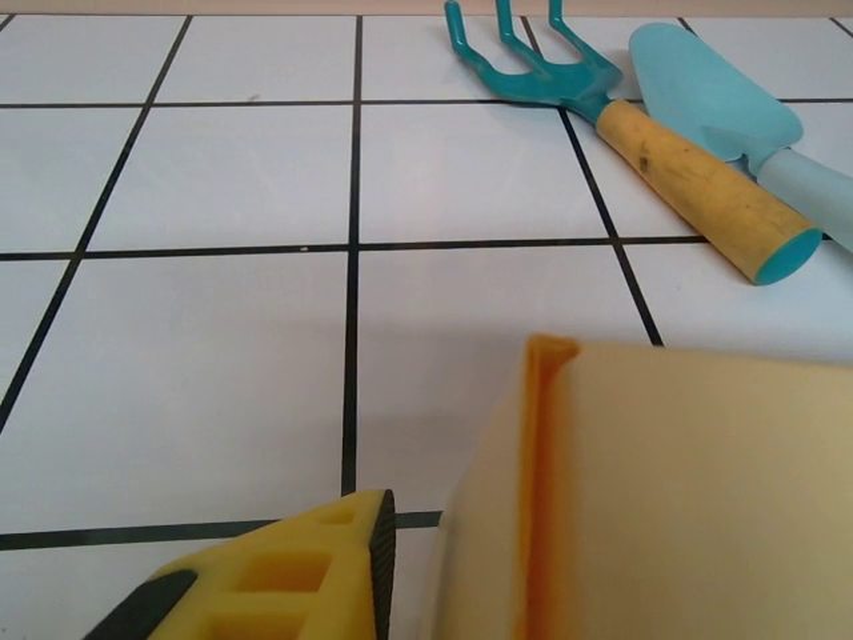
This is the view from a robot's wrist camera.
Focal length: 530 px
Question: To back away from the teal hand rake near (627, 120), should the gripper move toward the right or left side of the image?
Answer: Left

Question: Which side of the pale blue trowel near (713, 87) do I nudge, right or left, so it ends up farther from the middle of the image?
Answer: Left

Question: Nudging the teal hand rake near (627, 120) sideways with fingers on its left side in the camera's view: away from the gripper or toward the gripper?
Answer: Away from the gripper

